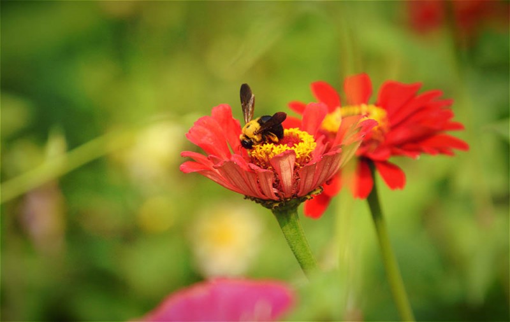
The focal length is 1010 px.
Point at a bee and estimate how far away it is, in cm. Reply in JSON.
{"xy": [259, 124], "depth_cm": 36.6}
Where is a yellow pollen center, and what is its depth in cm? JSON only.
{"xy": [283, 146], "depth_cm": 36.1}
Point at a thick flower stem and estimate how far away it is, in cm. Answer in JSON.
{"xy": [296, 238], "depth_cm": 35.1}
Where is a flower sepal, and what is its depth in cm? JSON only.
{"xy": [285, 202], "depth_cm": 34.0}
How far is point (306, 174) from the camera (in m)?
0.324
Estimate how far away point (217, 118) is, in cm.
35.5
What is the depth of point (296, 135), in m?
0.365
